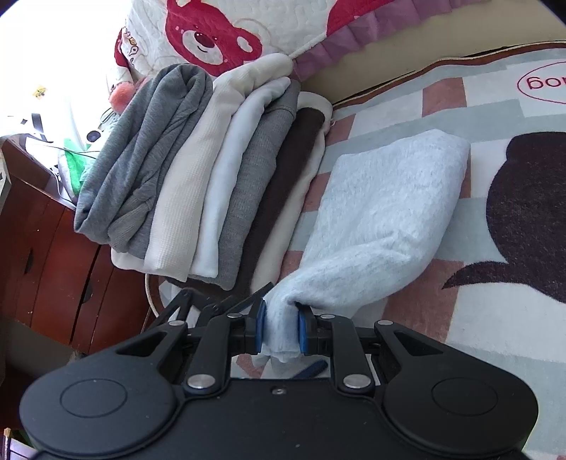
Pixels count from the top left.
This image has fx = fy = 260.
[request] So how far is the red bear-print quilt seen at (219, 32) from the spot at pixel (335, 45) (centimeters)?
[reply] approx 22 centimeters
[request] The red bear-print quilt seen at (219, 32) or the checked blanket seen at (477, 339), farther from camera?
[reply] That's the red bear-print quilt.
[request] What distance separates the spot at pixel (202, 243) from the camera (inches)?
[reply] It's roughly 11 inches from the lens.
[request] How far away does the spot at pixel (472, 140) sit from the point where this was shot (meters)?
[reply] Close to 0.21 meters.
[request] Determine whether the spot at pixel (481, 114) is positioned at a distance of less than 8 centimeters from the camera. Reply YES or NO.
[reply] NO
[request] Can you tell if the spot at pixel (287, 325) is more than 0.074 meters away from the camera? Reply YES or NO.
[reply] YES
